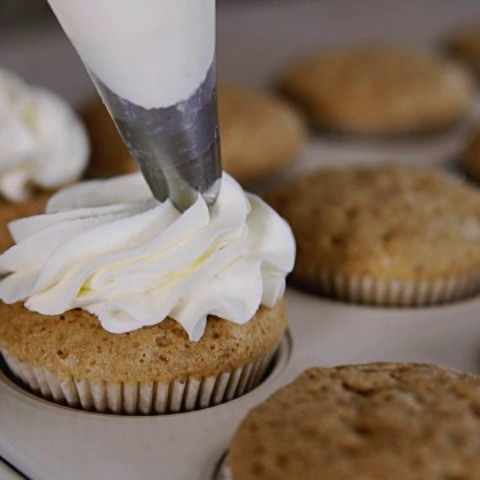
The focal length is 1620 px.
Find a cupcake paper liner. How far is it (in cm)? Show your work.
Pixel: (143, 390)
Edges: (15, 376), (258, 384)
Size in the image = √((258 − 15)² + (384 − 376)²) = 243 px
Physical size ≈ 5.9 cm
Distance from the camera = focal length × physical size / size in the image = 1620 × 5.9 / 243 = 39.3 cm
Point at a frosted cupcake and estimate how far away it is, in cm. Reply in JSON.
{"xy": [142, 299], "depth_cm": 39.3}
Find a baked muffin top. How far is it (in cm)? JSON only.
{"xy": [131, 348], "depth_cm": 39.1}
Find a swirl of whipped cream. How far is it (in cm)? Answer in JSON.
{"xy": [148, 256], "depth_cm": 39.4}
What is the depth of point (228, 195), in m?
0.40
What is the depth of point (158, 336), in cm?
39.2
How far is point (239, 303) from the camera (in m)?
0.40
